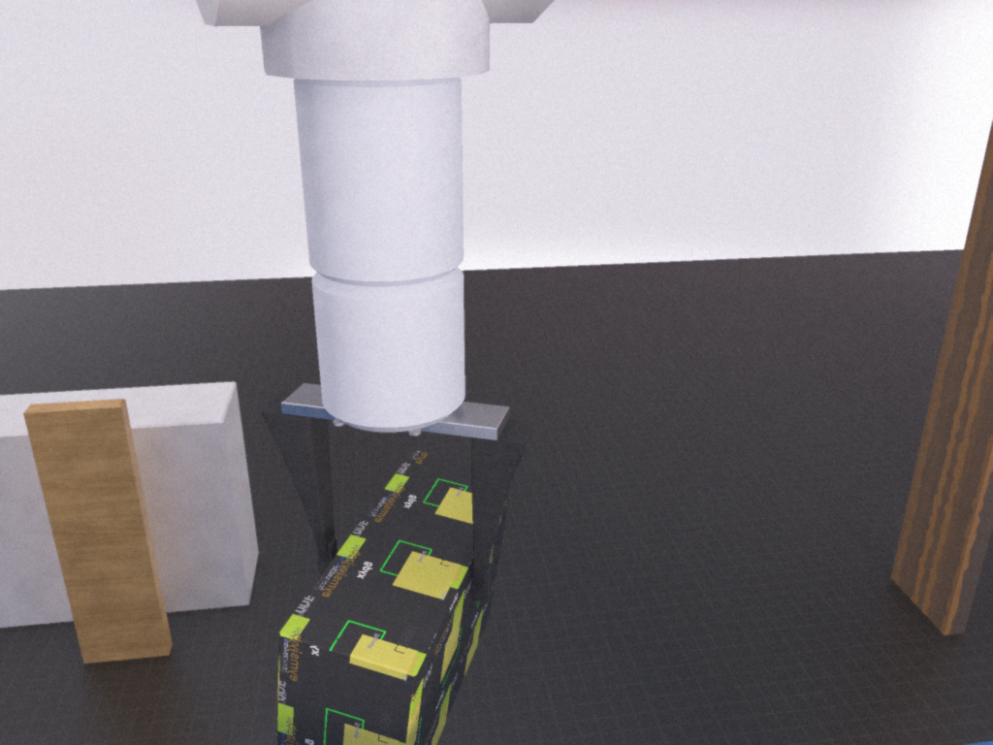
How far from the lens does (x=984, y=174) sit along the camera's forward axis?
1572 mm

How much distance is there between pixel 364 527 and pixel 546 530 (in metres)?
1.758

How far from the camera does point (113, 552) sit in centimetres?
160.6

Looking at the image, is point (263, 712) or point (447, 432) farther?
point (263, 712)

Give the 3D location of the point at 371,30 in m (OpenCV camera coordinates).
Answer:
(-0.041, -0.111, 0.279)

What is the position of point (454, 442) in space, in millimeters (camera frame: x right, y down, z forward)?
(-126, 209, 2551)

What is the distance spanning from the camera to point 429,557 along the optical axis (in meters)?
0.395

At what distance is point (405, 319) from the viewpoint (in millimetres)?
331

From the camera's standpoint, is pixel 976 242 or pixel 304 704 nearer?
pixel 304 704

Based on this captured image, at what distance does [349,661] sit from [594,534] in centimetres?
182.4

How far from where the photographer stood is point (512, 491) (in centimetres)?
229.7

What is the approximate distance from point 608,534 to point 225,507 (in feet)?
2.989

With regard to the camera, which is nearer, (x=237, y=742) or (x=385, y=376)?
(x=385, y=376)

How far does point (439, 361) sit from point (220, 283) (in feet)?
12.760

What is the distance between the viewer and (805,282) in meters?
4.009

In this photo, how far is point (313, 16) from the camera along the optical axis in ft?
0.917

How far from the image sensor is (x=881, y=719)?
61.61 inches

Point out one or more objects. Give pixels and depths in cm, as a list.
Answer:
- box (389, 618): 35.5 cm
